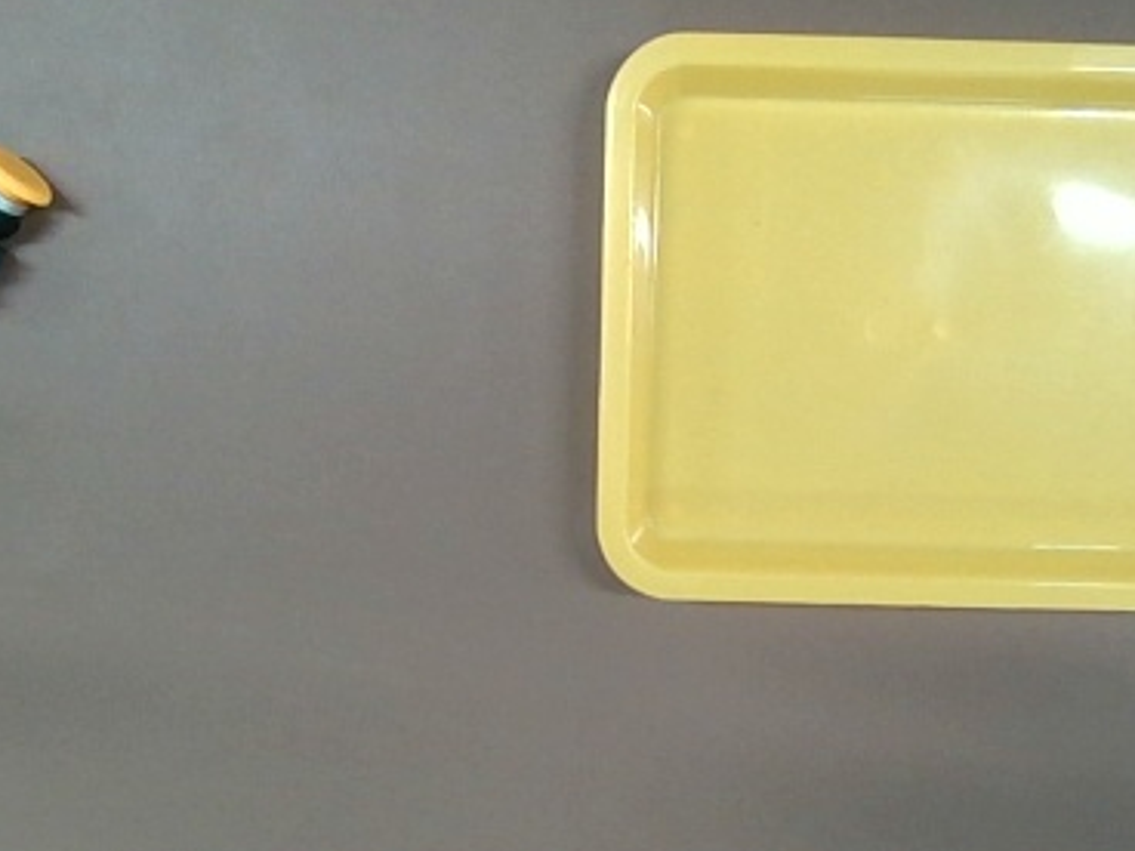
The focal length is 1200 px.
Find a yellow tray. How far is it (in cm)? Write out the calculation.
Location: (957, 306)
Opposite edges: (952, 606), (968, 42)
Apparent size = √((968 − 952)² + (606 − 42)²) = 564 px
Real size ≈ 26.6 cm
Depth = focal length × real size / apparent size = 1200 × 26.6 / 564 = 56.6 cm
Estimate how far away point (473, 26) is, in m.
0.572
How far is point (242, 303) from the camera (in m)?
0.588
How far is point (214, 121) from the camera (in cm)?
57.9
